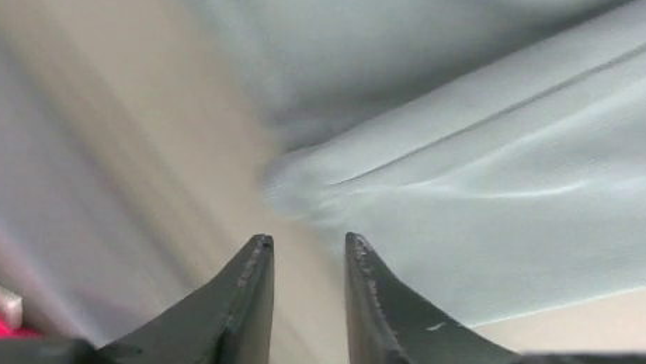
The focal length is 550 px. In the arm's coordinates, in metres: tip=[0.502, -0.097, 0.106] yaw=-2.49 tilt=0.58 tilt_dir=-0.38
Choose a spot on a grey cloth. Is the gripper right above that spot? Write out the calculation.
Grey cloth: at (495, 28)
Going straight down, the gripper lands at: (375, 151)
Offset right in the image ≈ 0.041 m
Offset up in the image ≈ 0.049 m
Image right, in the arm's axes = (cos(yaw), sin(yaw)) = (cos(-2.49), sin(-2.49)) = (-0.795, -0.606)
Image up, in the arm's axes = (-sin(yaw), cos(yaw)) = (0.606, -0.795)
Move = offset right * image right + offset up * image up = 0.041 * (-0.795, -0.606) + 0.049 * (0.606, -0.795) = (-0.003, -0.064) m
Goal = tip + move = (0.502, -0.097) + (-0.003, -0.064) = (0.499, -0.161) m
Distance to move = sqrt((-0.003)^2 + (-0.064)^2) = 0.064 m
Lined up (within 0.02 m)? 0.064 >= 0.02, so no
